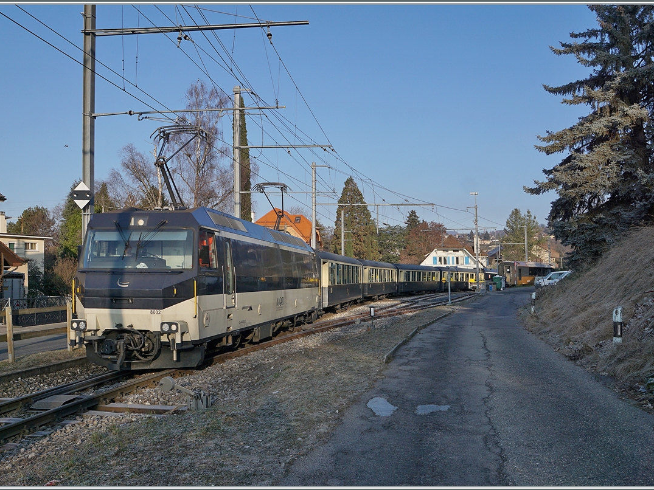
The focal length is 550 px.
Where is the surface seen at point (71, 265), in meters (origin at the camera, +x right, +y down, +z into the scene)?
(-15.00, 1.23, 32.21)

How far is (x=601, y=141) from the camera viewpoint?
23049 mm

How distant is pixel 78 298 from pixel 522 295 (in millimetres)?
39461

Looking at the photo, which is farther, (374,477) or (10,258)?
(10,258)

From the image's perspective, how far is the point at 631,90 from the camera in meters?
22.3

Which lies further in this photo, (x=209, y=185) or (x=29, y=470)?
(x=209, y=185)

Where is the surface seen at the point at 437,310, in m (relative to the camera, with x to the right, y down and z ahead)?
(5.40, 3.24, 26.97)

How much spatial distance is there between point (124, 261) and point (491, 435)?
735 cm

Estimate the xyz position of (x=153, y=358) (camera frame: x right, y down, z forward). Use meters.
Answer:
(-3.25, 2.13, 10.26)

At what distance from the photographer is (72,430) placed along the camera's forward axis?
728cm

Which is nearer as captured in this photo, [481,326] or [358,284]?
[481,326]

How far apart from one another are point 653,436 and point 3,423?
8.22m

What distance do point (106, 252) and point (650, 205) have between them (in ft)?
58.2

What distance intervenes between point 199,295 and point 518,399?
18.9 feet

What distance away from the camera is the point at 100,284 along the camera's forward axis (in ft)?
33.5

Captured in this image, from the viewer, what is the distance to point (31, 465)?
5831 millimetres

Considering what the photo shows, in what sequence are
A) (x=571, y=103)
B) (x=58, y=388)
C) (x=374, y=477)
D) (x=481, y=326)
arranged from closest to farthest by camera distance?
1. (x=374, y=477)
2. (x=58, y=388)
3. (x=481, y=326)
4. (x=571, y=103)

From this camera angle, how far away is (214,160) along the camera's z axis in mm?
34137

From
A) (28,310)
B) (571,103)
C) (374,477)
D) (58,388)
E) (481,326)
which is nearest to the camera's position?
(374,477)

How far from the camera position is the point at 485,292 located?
5164 cm

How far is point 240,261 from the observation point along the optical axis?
12.5 m

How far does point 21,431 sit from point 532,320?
54.2ft

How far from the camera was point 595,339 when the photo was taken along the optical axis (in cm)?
1167
